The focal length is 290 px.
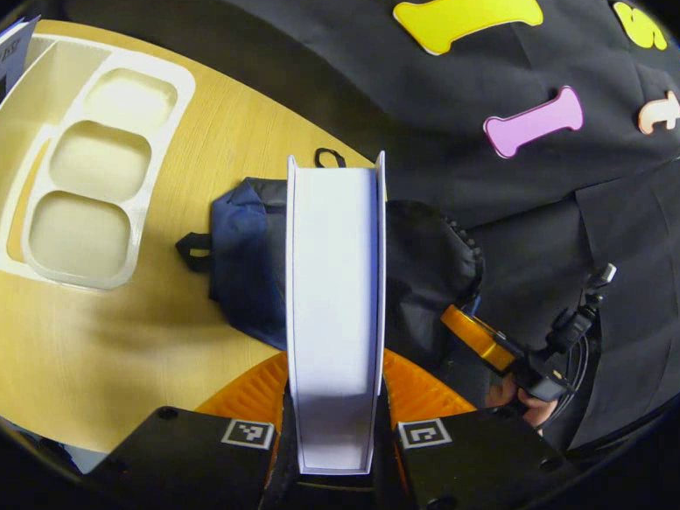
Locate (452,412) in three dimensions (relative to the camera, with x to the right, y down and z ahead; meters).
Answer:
(0.041, 0.068, 0.081)

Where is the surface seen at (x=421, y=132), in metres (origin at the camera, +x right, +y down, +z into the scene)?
(0.191, -0.321, 0.567)

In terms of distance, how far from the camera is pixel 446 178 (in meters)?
0.668

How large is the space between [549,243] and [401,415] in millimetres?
875

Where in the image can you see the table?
(87,355)

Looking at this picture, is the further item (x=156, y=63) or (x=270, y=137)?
(x=270, y=137)

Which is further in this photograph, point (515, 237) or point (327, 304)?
point (515, 237)

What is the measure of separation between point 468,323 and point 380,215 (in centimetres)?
24.4

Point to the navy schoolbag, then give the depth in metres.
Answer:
(244,261), 0.378 metres

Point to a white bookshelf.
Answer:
(85, 171)

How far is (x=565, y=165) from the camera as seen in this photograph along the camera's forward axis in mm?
513

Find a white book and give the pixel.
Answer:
(335, 302)

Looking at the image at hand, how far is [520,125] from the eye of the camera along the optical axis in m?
0.472

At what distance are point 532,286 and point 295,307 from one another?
0.999 metres

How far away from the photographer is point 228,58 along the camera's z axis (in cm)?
35.4

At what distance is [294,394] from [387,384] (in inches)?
1.62

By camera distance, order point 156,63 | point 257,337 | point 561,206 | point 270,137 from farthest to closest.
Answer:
point 561,206
point 270,137
point 257,337
point 156,63

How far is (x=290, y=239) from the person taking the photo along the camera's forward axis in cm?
11.3

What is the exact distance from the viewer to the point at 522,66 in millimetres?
313

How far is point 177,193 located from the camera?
34.4 centimetres

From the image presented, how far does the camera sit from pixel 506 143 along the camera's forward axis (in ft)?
1.743
